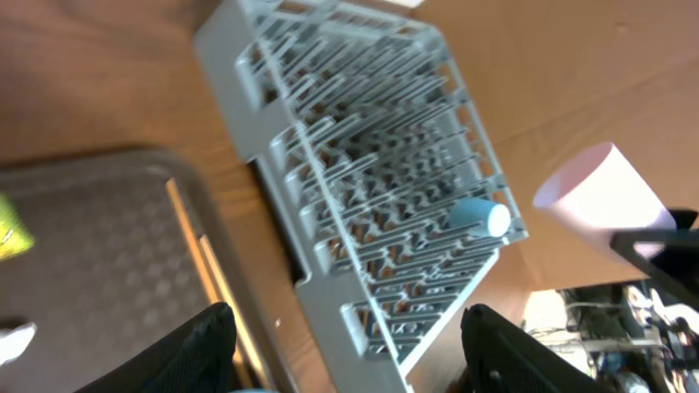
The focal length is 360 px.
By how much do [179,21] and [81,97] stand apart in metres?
0.155

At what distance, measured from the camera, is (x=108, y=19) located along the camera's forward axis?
1.150ft

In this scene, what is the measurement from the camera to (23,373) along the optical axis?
0.769 ft

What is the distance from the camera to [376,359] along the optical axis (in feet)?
1.171

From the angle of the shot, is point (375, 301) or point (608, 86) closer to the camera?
point (375, 301)

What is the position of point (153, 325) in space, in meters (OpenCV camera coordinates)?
(-0.166, 0.108, 0.294)

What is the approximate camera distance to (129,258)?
0.974ft

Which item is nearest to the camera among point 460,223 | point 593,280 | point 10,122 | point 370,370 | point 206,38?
point 10,122

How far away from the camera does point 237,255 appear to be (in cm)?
36.7

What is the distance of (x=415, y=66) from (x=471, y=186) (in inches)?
10.54

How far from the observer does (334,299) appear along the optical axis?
37.1 centimetres

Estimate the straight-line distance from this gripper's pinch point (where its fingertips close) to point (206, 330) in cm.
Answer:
3.6

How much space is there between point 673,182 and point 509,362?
2.868 ft

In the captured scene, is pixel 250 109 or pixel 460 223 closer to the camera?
pixel 250 109

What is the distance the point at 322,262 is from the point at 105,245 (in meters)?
0.192

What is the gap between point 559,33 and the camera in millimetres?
744

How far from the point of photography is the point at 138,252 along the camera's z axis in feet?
0.993

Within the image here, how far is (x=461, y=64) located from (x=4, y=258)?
89.6 cm

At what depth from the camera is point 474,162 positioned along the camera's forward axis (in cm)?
71.9

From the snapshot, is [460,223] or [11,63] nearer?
[11,63]

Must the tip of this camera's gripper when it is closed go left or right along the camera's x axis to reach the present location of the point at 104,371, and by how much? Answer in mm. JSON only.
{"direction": "left", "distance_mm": 185}

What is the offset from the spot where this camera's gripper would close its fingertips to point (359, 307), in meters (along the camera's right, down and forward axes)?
(0.008, 0.077, 0.262)

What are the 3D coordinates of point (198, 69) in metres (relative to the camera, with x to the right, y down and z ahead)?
(-0.177, -0.147, 0.404)

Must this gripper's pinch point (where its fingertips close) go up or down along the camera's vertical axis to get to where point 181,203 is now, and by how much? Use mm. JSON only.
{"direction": "up", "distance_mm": 28}

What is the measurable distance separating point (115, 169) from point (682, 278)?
0.463m

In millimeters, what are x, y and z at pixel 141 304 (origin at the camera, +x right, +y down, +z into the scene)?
(-175, 89, 292)

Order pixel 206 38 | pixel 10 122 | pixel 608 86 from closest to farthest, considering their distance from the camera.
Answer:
pixel 10 122 → pixel 206 38 → pixel 608 86
